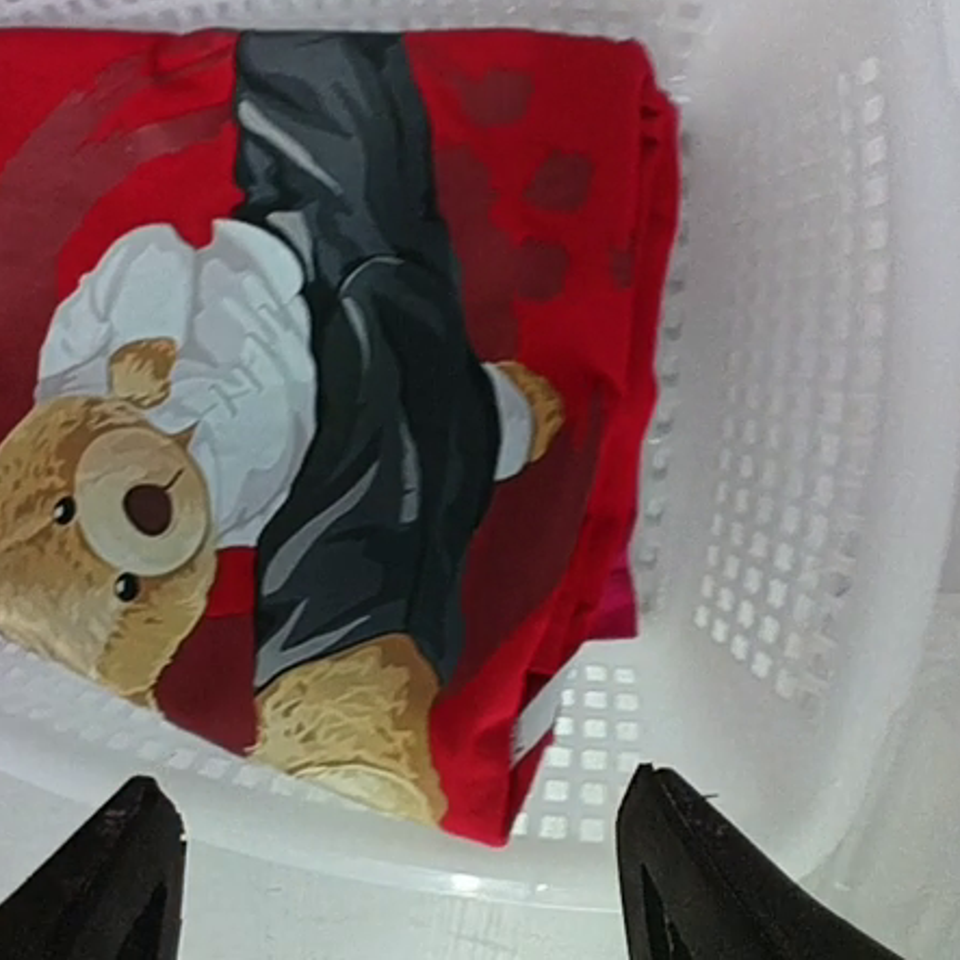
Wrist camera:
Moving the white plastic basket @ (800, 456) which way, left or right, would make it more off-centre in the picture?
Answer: right
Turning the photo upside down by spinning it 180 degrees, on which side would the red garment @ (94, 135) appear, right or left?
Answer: right
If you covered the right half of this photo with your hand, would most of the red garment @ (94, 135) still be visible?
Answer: yes
